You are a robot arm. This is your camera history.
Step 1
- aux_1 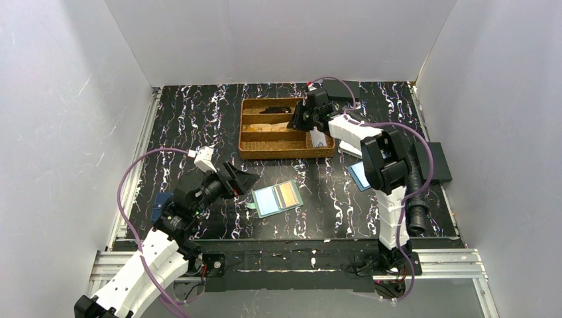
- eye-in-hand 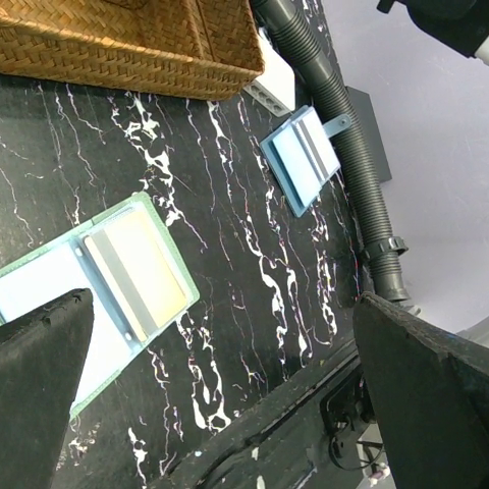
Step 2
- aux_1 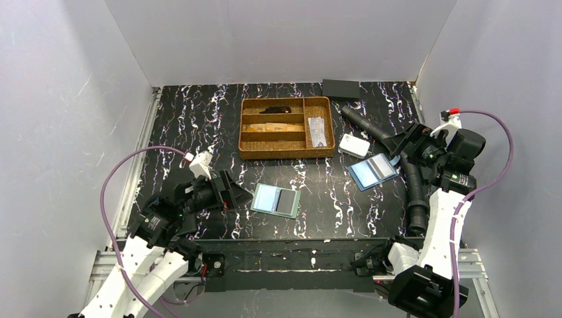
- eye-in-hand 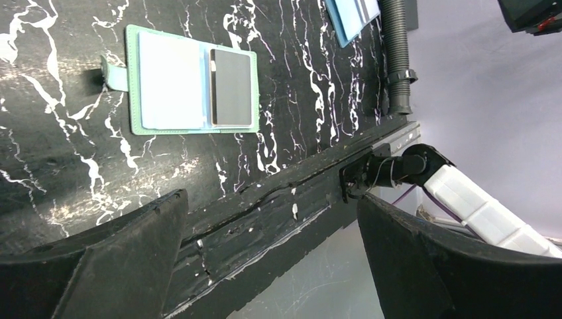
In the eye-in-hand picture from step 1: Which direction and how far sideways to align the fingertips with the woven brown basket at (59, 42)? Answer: Left 4.1 inches
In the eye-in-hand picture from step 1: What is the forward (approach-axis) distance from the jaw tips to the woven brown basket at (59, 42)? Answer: Roughly 7.6 inches
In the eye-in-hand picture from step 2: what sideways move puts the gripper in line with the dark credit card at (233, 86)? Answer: Left 1.9 inches
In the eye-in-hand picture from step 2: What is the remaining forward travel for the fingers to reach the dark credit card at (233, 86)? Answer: Roughly 8.2 inches
